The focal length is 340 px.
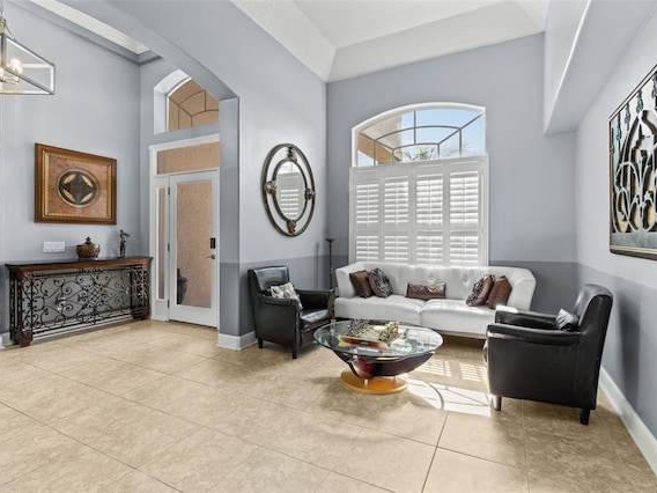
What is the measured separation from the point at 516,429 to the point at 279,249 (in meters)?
3.29

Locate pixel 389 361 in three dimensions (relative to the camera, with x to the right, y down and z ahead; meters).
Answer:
(0.50, 0.94, 2.78)

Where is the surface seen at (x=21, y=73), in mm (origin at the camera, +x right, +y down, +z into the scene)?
(-2614, -1472, 2903)

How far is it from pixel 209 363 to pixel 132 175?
3.75 metres

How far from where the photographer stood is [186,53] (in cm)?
328

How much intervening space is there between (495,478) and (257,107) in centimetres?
421

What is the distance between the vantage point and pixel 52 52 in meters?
4.58

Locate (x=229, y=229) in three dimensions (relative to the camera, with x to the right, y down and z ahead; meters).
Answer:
(-1.17, -0.20, 4.03)

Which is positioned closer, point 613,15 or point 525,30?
point 613,15

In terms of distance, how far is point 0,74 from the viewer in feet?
9.24

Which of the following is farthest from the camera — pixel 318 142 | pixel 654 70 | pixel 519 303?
pixel 318 142

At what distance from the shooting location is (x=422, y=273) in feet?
15.5

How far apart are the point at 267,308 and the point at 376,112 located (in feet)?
11.5

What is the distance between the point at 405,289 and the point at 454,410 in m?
2.33

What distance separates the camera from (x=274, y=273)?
168 inches

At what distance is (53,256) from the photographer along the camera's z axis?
4.67 meters

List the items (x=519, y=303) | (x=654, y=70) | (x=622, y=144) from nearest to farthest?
(x=654, y=70)
(x=622, y=144)
(x=519, y=303)

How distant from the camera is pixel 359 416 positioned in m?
2.48

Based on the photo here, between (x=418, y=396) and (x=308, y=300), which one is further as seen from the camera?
(x=308, y=300)

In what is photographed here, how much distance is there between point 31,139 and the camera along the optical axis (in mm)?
4407

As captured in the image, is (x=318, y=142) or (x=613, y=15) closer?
(x=613, y=15)

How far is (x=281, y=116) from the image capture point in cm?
467

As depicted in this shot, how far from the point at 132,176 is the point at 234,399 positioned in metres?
4.48
